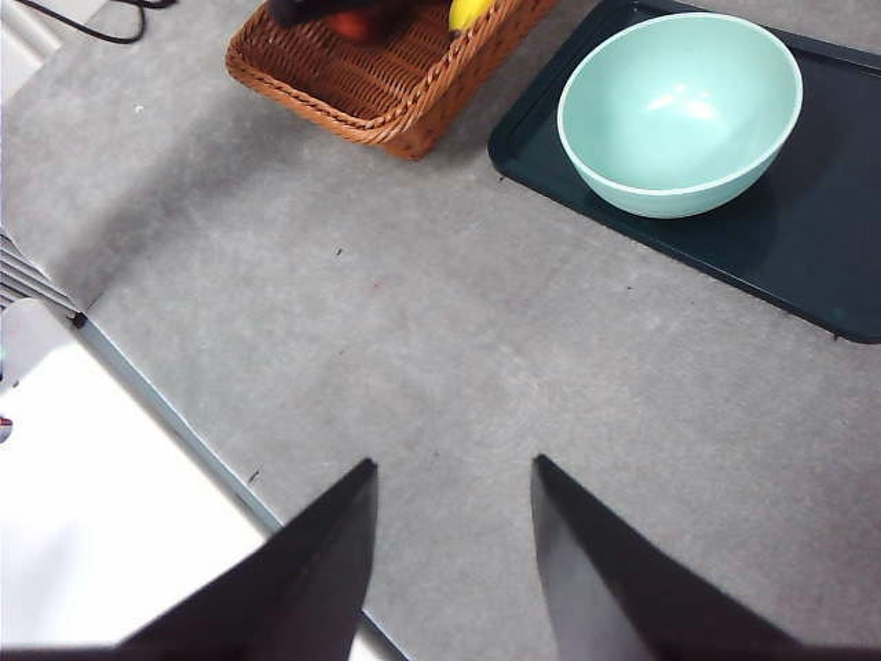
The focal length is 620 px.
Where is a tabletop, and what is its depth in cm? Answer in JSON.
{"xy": [454, 346], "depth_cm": 37.1}
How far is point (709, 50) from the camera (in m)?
0.360
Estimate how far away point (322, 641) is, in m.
0.088
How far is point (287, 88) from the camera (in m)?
0.424
